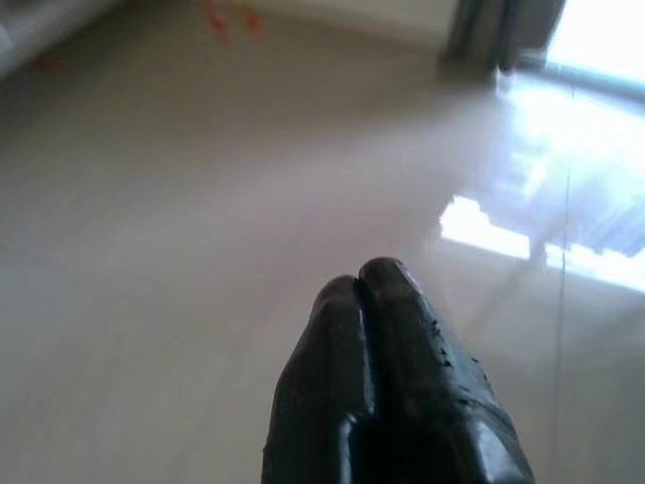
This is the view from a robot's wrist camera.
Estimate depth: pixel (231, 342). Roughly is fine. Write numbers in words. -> thirty-one inches
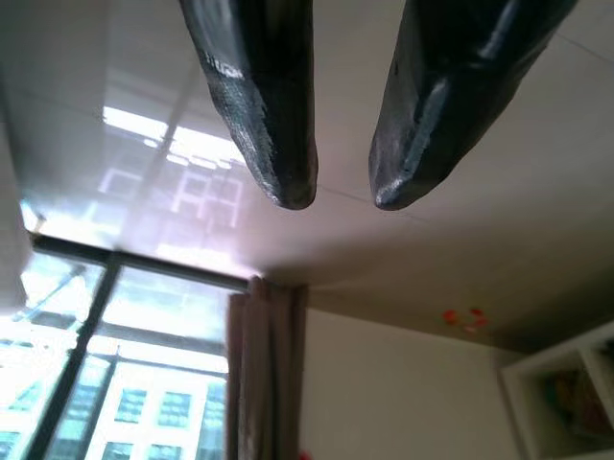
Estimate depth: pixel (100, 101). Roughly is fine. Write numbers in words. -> thirty-seven inches
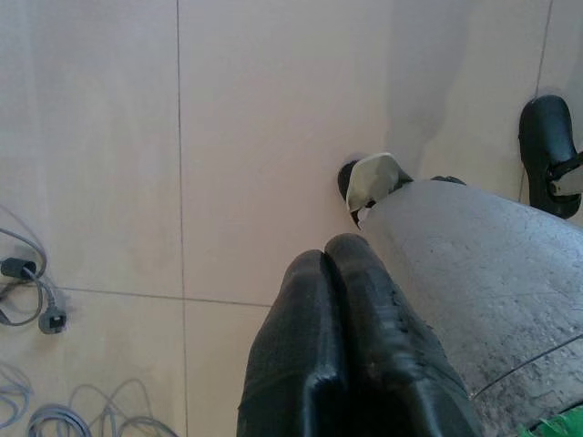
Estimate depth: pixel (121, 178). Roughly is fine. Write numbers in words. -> twenty-seven inches
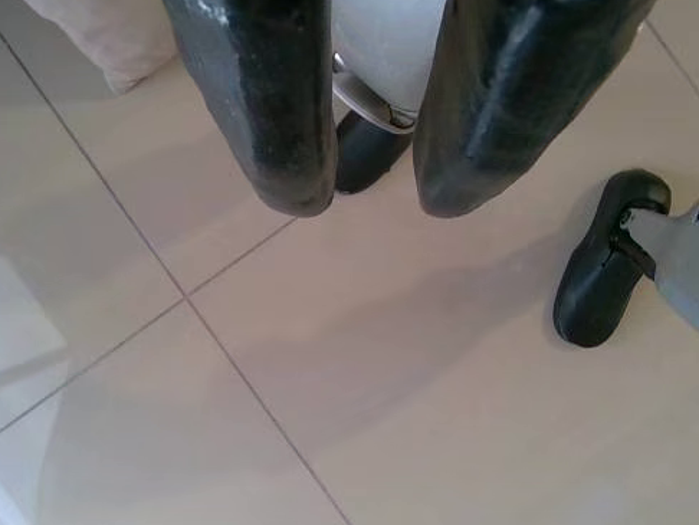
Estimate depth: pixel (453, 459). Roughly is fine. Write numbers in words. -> twenty-eight inches
